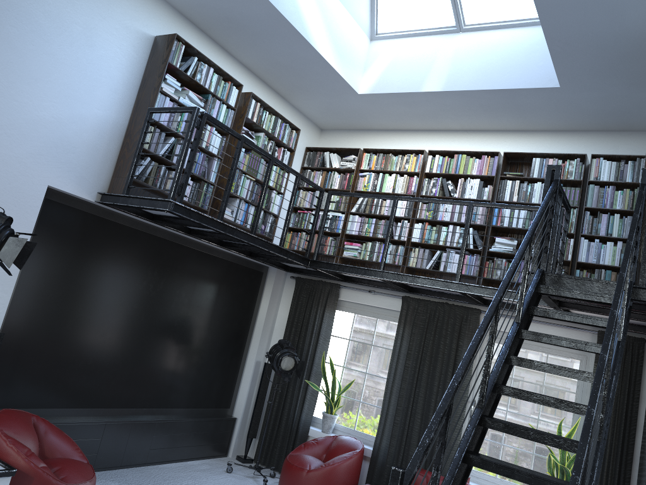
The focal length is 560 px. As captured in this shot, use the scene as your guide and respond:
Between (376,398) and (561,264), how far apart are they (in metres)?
2.85

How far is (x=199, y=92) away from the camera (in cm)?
580

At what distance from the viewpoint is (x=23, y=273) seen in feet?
15.3

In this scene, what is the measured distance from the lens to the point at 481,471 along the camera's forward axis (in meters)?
5.89

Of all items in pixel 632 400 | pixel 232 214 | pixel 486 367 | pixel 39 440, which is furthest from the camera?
pixel 232 214

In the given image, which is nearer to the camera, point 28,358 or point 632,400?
point 28,358

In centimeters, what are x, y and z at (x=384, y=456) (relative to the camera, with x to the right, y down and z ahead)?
(68, 262, 619)

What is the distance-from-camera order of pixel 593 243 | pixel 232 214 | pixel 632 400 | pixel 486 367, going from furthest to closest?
pixel 232 214
pixel 593 243
pixel 632 400
pixel 486 367

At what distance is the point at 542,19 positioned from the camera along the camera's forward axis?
14.6 feet

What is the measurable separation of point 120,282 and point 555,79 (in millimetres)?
4685

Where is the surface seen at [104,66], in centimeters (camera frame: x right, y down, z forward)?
(-195, -137, 499)

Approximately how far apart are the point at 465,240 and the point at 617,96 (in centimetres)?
196

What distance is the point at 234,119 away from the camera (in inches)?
246

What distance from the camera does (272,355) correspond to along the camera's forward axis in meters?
6.44

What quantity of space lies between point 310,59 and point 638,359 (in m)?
4.40

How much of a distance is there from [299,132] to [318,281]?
1916 mm

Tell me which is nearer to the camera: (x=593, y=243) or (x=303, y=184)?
(x=593, y=243)

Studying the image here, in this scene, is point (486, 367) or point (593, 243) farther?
point (593, 243)

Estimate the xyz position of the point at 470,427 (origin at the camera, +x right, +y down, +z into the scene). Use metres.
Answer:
(0.75, 1.05, 2.84)

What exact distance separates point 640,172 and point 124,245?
16.9 feet

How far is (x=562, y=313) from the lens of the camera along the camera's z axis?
3.56m

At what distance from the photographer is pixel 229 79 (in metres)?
6.03

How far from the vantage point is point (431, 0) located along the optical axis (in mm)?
6031
